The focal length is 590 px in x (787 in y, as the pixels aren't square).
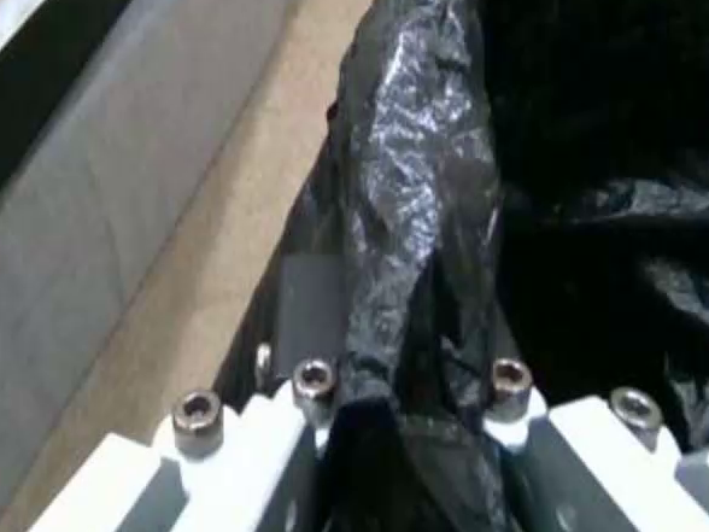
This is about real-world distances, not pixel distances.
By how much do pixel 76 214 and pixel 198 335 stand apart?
13.7 centimetres

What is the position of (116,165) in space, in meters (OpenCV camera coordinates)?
(-0.205, -0.064, 0.492)

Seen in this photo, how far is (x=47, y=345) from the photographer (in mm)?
453

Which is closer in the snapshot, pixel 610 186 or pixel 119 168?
pixel 610 186

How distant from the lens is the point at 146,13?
0.502 m

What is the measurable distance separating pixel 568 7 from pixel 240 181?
1.677ft

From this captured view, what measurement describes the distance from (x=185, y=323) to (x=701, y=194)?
44.6 cm

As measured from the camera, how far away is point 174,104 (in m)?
0.563

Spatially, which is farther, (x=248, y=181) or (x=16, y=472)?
(x=248, y=181)

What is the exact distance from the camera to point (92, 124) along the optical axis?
451 millimetres

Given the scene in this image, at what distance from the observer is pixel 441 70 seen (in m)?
0.117

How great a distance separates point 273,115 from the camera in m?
0.709

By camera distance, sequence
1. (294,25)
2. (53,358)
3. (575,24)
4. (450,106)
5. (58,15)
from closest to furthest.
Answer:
(450,106), (575,24), (58,15), (53,358), (294,25)

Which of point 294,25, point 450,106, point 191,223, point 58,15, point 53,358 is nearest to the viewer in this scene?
point 450,106

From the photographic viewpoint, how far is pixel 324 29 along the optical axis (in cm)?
80.2

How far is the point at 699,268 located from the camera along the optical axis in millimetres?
199

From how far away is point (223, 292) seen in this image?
1.839 ft

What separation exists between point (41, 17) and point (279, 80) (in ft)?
1.269

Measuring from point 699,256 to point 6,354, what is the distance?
0.426 metres

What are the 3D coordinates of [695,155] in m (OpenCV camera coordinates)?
(0.109, -0.027, 0.195)

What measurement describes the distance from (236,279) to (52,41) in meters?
0.236

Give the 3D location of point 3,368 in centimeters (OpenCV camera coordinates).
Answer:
(-25.5, 5.6, 41.1)

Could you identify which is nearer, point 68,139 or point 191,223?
point 68,139
